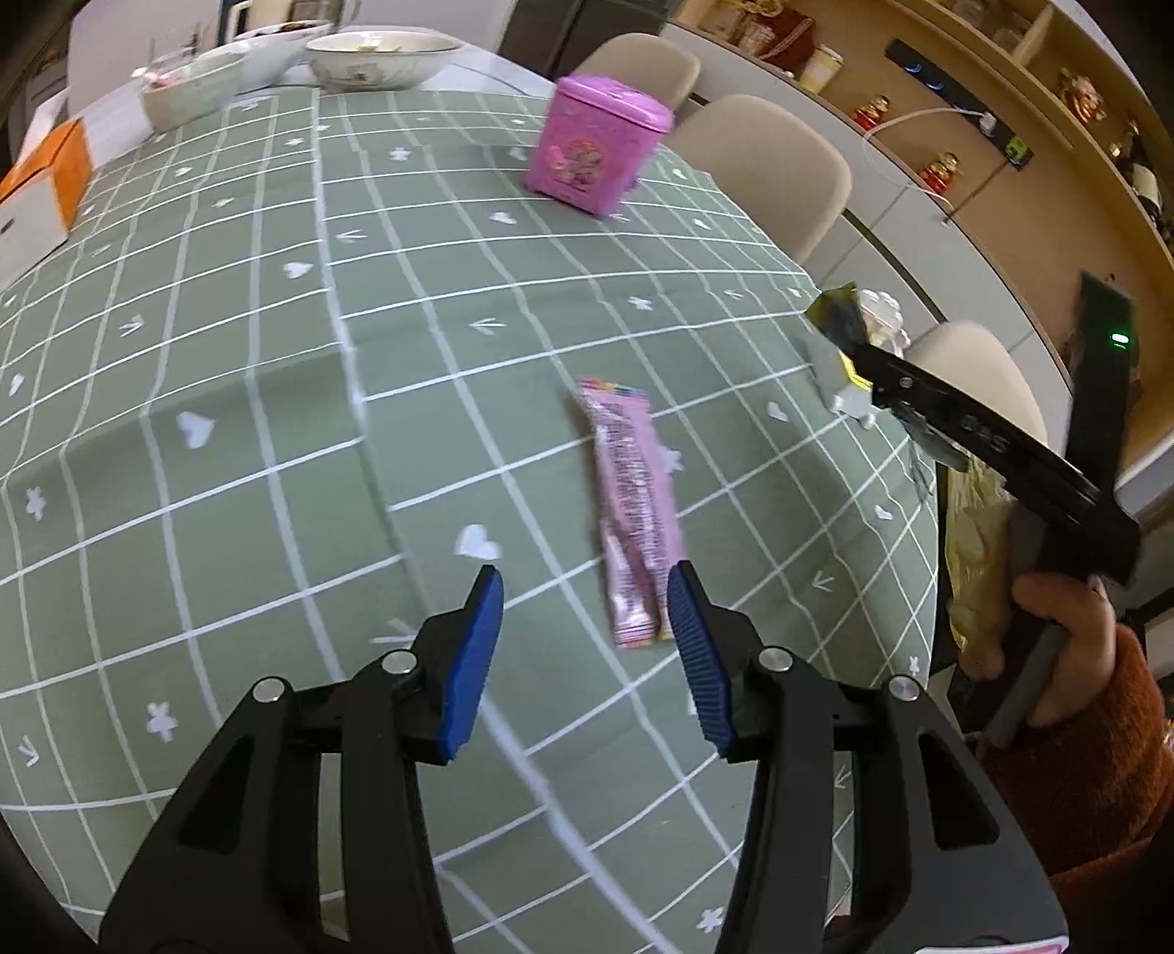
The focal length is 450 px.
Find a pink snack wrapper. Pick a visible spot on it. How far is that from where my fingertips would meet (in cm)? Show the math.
Where the fingertips would meet: pixel (582, 585), depth ≈ 13.1 cm
Pink snack wrapper: pixel (630, 500), depth ≈ 17.9 cm
Ahead = object depth − fingertip depth = 17.9 − 13.1 = 4.8 cm
Right of the fingertips ≈ 1.9 cm
Down from the fingertips ≈ -2.2 cm
Total distance = √(ahead² + right² + down²) = √(4.8² + 1.9² + (-2.2)²) = 5.6 cm
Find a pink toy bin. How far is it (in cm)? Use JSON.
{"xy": [594, 144], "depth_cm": 24.0}
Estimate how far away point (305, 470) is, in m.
0.144
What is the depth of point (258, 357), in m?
0.151
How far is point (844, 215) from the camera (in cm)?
80.2
